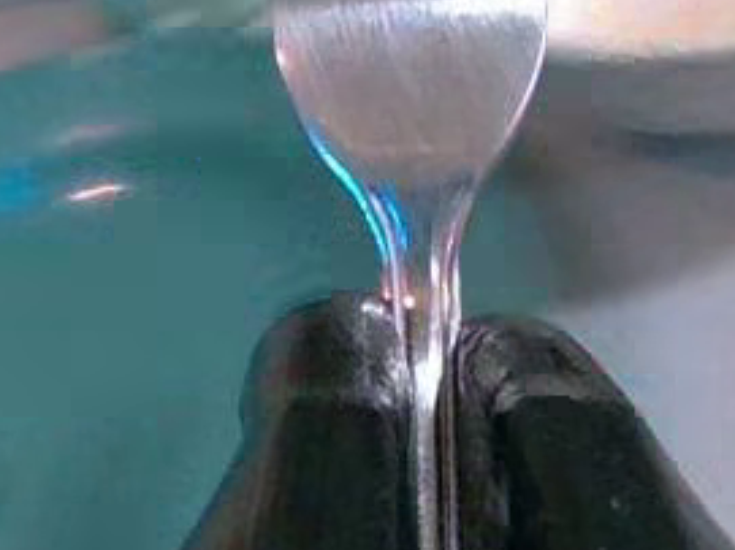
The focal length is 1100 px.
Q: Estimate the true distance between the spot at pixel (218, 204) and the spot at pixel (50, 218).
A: Close to 5.2 centimeters.
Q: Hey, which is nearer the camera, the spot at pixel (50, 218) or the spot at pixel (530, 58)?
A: The closer one is the spot at pixel (530, 58).
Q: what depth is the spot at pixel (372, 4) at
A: Somewhere near 11.4 centimeters.
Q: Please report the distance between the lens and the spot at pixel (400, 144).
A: 11.1 centimeters from the camera.
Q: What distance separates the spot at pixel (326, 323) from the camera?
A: The spot at pixel (326, 323) sits about 9.5 centimeters away.
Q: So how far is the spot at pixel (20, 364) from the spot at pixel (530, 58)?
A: The distance is about 18.3 centimeters.
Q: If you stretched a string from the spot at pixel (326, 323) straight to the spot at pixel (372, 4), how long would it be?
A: Estimated: 3.8 centimeters.
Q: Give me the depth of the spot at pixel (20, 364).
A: I'd estimate 25.9 centimeters.
